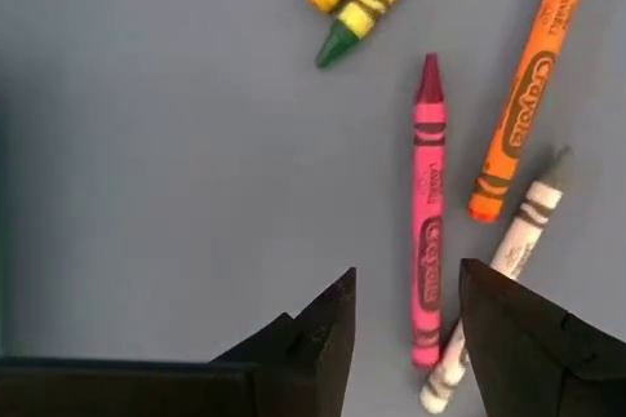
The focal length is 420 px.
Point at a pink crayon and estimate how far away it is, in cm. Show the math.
Pixel: (430, 106)
Opposite edges: (423, 367), (432, 53)
Size in pixels = sqrt((432 - 423)^2 + (367 - 53)^2) = 314 px
Physical size: about 9.2 cm
Distance = focal length * physical size / size in pixels = 420 * 9.2 / 314 = 12.3 cm
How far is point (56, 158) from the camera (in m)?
0.123
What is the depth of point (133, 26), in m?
0.115
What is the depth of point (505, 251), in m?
0.121
